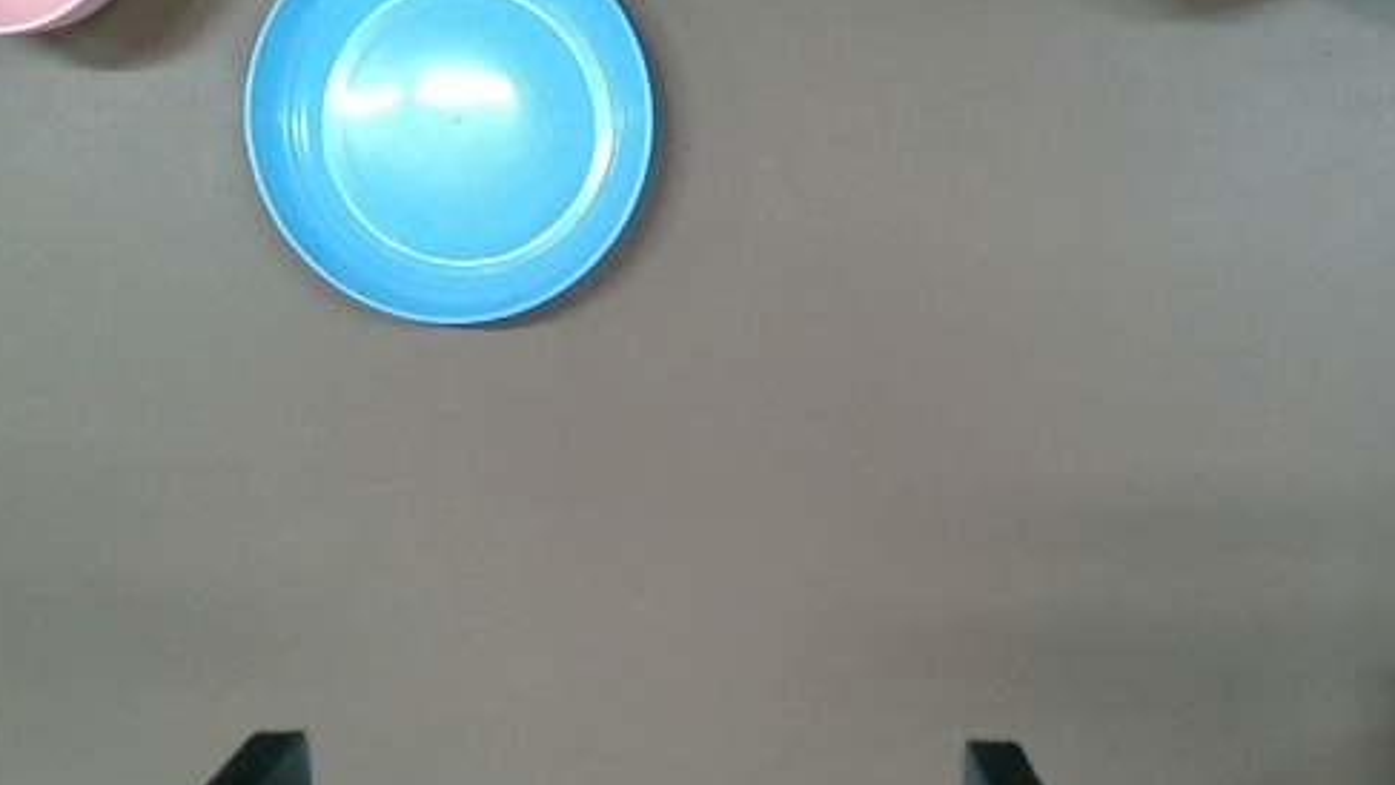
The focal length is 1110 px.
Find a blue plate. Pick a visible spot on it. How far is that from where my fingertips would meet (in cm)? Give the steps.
Where the fingertips would meet: pixel (647, 766), depth ≈ 16.4 cm
Blue plate: pixel (448, 78), depth ≈ 55.2 cm
Forward = object depth - fingertip depth = 55.2 - 16.4 = 38.8 cm
Right of the fingertips ≈ -12.5 cm
Down from the fingertips ≈ -20.1 cm
Distance = √(forward² + right² + down²) = √(38.8² + (-12.5)² + (-20.1)²) = 45.4 cm
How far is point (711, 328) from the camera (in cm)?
57.1
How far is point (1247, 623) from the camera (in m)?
0.585
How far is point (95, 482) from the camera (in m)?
0.583
